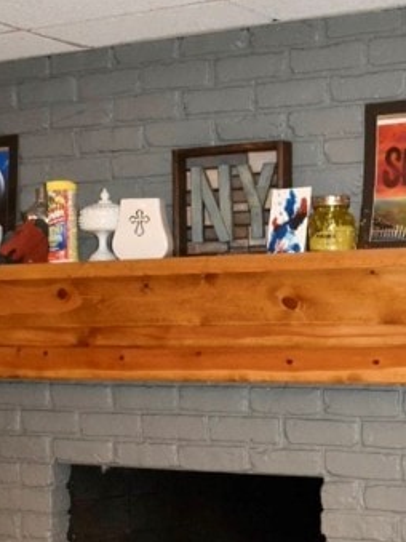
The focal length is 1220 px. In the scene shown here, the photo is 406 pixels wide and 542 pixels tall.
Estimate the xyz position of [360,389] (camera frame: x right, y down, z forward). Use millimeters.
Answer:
(386, 289, 2975)

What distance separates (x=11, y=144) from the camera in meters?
3.56

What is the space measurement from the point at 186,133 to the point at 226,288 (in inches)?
19.7

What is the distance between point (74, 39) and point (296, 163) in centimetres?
69

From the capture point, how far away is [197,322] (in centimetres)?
302

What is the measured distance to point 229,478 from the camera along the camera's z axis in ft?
11.5

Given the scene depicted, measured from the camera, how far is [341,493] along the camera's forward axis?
9.79 feet

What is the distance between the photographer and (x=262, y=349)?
9.69ft

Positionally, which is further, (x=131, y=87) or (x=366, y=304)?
(x=131, y=87)

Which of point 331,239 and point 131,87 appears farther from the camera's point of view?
point 131,87

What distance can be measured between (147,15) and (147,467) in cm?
120

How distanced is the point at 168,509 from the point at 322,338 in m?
1.07

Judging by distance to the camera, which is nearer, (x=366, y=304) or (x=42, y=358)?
(x=366, y=304)

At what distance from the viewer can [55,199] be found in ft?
10.9

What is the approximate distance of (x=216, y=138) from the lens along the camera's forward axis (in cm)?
321

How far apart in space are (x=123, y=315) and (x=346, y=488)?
2.35ft

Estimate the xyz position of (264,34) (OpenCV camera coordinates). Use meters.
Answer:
(0.16, -0.59, 3.14)

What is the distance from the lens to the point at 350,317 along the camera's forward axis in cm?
281

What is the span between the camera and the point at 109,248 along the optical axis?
330 cm

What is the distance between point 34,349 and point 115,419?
11.7 inches

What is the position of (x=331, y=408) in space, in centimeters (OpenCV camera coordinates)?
(32, 34, 301)
